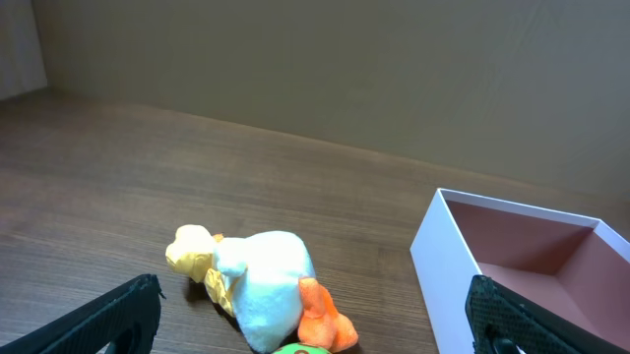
Measured from the camera, point (596, 64) is 20.6 inches away.
Point (147, 129) appears at a camera distance of 21.3 inches.
Point (340, 162) sits 22.1 inches from the camera.
Seen from the camera, point (439, 286) lies at a depth of 12.1 inches.
The z-distance from the camera to point (393, 293) is 13.0 inches.
Point (147, 129) and point (393, 293) sit about 18.5 inches from each other.
A straight line from point (340, 162) to point (439, 286) would be 11.7 inches long.
